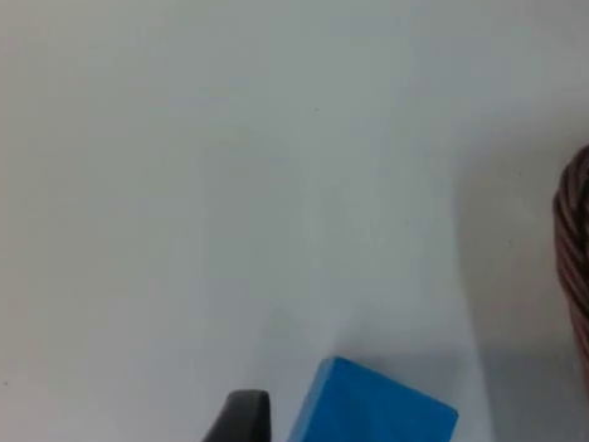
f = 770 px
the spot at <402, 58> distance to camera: 36.4 cm
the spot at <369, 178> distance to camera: 34.7 cm
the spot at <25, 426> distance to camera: 30.8 cm
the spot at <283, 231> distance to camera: 33.8 cm
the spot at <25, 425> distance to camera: 30.8 cm
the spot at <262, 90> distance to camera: 35.4 cm
